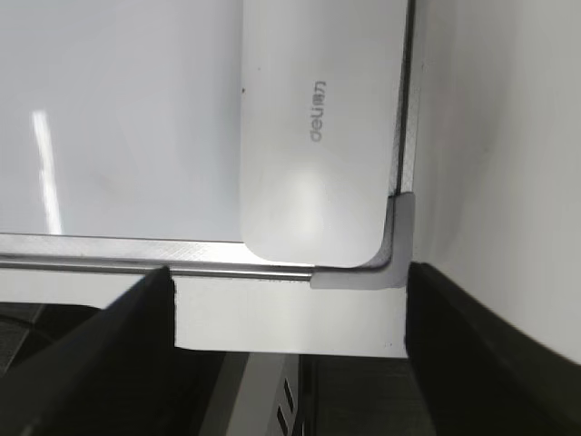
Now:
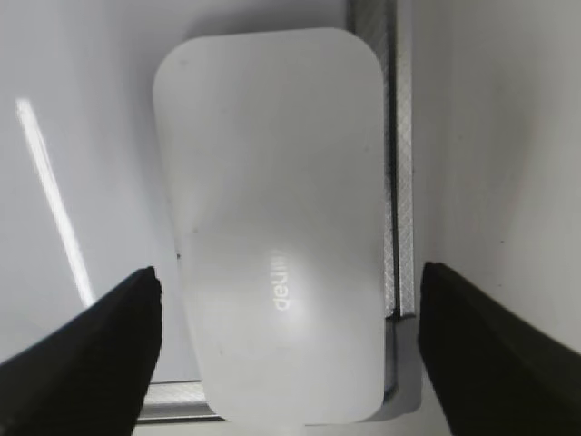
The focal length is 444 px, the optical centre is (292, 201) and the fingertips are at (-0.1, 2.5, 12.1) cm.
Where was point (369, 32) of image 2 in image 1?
out of view
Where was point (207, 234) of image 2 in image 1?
[267, 71]
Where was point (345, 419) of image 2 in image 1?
[347, 264]
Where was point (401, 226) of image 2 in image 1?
[409, 115]
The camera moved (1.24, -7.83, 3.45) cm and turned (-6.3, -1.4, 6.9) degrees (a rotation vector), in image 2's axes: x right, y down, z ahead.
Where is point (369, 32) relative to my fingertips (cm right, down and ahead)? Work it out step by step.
Same point in image 1: out of view, so can't triangulate
Estimated depth ≈ 14.2 cm
Right of the camera = (x − centre x) × depth / focal length = (369 − 292) × 14.2 / 444 = 2.5 cm
Down from the camera = (y − centre y) × depth / focal length = (32 − 201) × 14.2 / 444 = -5.4 cm
From the fingertips = (right, down, depth) − fingertips = (2.5, -5.4, 14.2) − (-0.1, 2.5, 12.1) = (2.6, -7.9, 2.1) cm
Between the fingers? no
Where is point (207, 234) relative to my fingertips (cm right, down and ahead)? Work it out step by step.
Same point in image 1: (267, 71)
Lens distortion: small
With the camera's turn undone = (267, 71) rotated by (6.3, 1.4, -6.9) degrees = (258, 20)
Parallax in y = 20 − 234 = -214 px
Pixels from centre = 20 − 201 = -181 px
Depth = (focal length × move down − pixels from centre × move ahead) / parallax = (444 × (-7.83) − (-181) × 3.45) / (-214) = (-3476.52 − (-624.45)) / (-214) = -2852.07 / (-214) = 13.3 cm
Right of the camera = (x − centre x) × depth / focal length = (207 − 292) × 13.3 / 444 = -2.5 cm
Down from the camera = (y − centre y) × depth / focal length = (234 − 201) × 13.3 / 444 = 1.0 cm
From the fingertips = (right, down, depth) − fingertips = (-2.5, 1.0, 13.3) − (-0.1, 2.5, 12.1) = (-2.4, -1.5, 1.2) cm
Between the fingers? no
